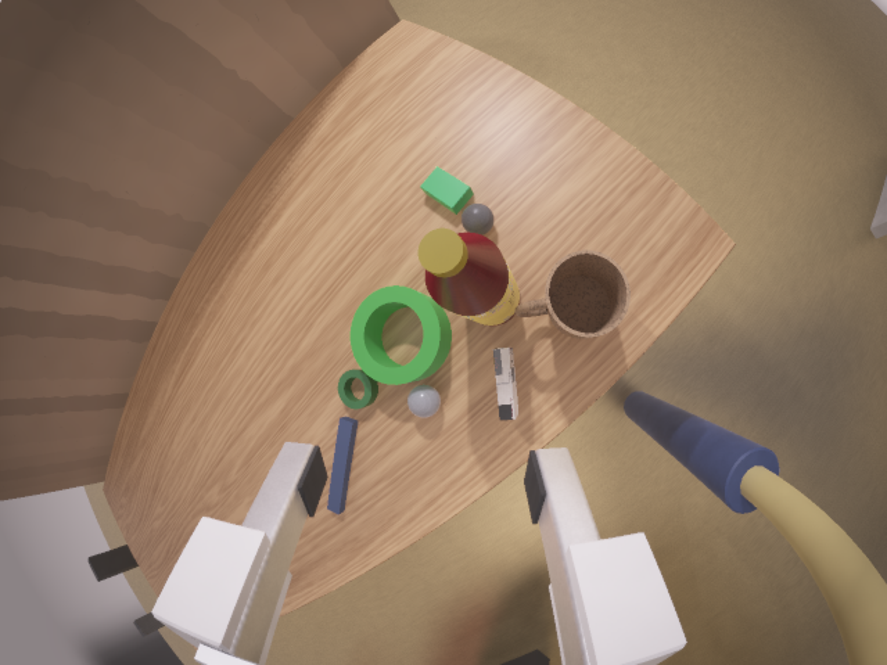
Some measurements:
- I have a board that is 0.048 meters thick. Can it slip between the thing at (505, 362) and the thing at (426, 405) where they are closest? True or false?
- true
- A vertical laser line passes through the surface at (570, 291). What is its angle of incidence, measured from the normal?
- about 0°
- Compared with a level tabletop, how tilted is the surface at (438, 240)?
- about 0°
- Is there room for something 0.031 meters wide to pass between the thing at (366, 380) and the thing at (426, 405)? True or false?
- true
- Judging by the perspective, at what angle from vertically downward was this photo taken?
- about 17°
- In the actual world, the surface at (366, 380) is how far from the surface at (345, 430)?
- about 0.079 meters
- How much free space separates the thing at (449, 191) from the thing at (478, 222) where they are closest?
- about 0.015 meters
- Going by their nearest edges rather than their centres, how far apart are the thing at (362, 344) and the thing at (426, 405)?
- about 0.007 meters
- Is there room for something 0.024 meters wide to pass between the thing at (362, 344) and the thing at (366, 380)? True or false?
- false
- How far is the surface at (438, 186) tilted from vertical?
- about 89°
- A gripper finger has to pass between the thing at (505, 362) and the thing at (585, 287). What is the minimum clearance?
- about 0.034 meters
